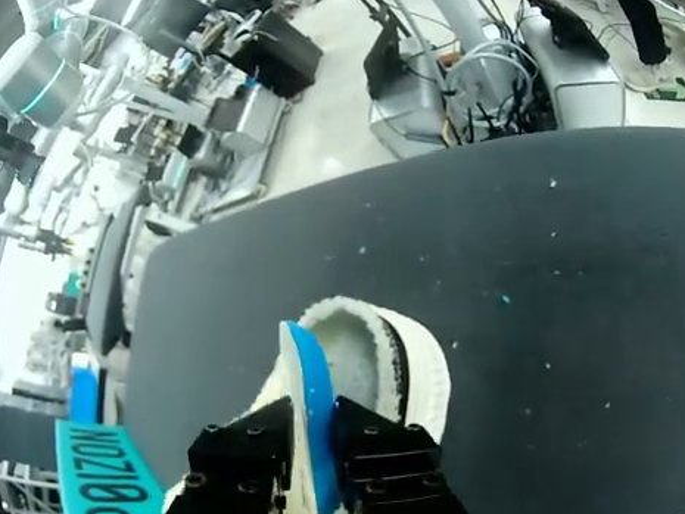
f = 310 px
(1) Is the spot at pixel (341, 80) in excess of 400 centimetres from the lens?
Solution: no
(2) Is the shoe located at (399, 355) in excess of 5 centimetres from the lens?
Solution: yes
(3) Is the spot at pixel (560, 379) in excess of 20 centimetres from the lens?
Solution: no
